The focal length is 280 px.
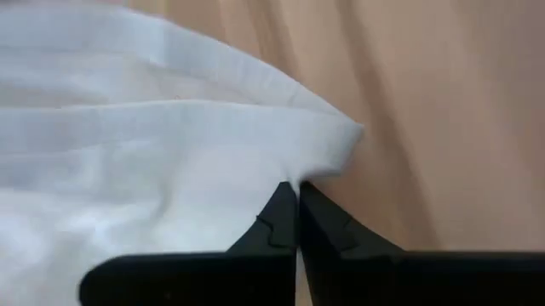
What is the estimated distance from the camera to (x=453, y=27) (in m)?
0.15

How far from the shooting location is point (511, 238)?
126 millimetres

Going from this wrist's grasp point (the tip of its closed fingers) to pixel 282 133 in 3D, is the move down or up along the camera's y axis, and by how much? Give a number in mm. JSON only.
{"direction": "up", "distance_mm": 28}

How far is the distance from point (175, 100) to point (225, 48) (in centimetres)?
4.4

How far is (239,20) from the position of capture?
0.19 metres

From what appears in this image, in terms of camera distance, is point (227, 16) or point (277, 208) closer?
point (277, 208)

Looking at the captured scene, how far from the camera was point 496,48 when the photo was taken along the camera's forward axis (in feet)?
0.46

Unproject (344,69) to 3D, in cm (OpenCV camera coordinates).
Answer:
(4.4, -4.9, 16.4)

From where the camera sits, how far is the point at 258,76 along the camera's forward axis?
16.5 cm

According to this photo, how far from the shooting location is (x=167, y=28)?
0.580ft

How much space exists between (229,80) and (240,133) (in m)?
0.04

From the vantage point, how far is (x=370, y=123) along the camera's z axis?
155 millimetres

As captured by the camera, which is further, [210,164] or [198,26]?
[198,26]

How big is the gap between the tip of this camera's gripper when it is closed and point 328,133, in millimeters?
46

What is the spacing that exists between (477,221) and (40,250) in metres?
0.24

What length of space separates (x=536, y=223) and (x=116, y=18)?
0.26 m

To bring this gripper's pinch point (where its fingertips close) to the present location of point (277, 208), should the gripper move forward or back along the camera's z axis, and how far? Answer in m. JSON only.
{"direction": "back", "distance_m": 0.029}

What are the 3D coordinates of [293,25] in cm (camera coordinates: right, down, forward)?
(1.4, -8.3, 18.0)

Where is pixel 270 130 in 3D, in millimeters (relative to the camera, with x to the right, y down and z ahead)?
(-1, -11, 150)

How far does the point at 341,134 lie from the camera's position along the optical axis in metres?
0.14

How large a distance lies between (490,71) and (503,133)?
0.03 m

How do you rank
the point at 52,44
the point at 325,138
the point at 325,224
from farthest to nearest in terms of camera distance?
the point at 52,44, the point at 325,138, the point at 325,224

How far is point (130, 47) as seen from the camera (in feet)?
0.60

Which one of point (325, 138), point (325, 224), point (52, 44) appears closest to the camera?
point (325, 224)

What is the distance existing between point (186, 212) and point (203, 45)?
0.10 m

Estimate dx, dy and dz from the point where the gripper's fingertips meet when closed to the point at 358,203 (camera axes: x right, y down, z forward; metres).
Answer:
(0.037, 0.010, 0.040)
